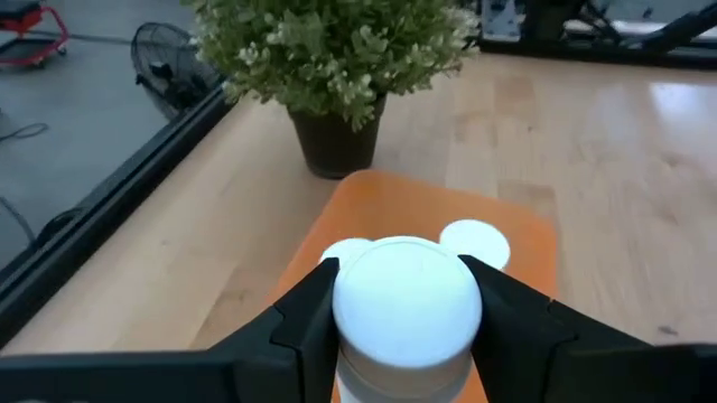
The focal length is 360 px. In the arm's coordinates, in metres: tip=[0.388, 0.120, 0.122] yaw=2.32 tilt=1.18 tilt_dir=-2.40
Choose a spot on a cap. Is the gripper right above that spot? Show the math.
Cap: at (404, 300)
Going straight down, the gripper lands at: (394, 268)
Gap right in the picture ≈ 0.000 m
Gap up in the picture ≈ -0.019 m
Picture right, in the arm's axes = (cos(yaw), sin(yaw)) = (cos(2.32), sin(2.32)) = (-0.681, 0.732)
Picture up, in the arm's axes = (-sin(yaw), cos(yaw)) = (-0.732, -0.681)
Move = gap right * picture right + gap up * picture up = 0.000 * (-0.681, 0.732) + (-0.019) * (-0.732, -0.681) = (0.014, 0.013) m
Goal = tip + move = (0.388, 0.120) + (0.014, 0.013) = (0.402, 0.133) m
Distance to move = sqrt(0.014^2 + 0.013^2) = 0.019 m
Lined up (within 0.02 m)? 0.019 < 0.02, so yes
